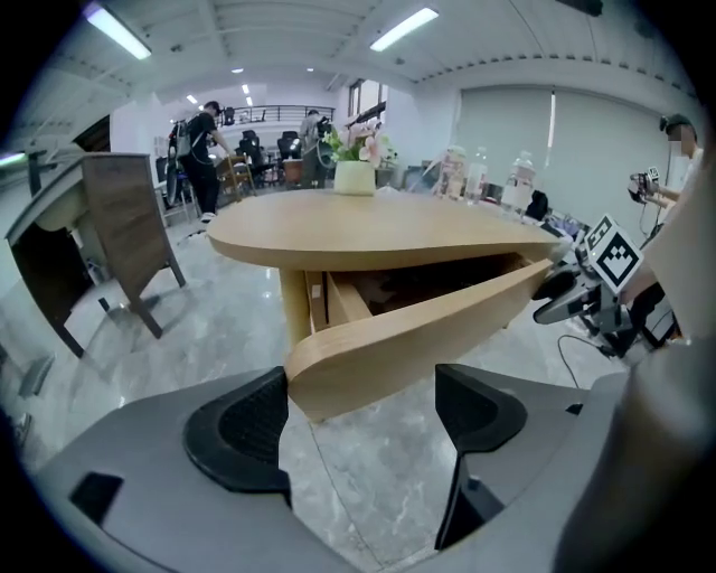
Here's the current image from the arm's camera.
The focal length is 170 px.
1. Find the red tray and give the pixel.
I'd need a view that shows the red tray, and this one doesn't.
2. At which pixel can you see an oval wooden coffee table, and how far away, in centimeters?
(380, 229), 14.9 cm
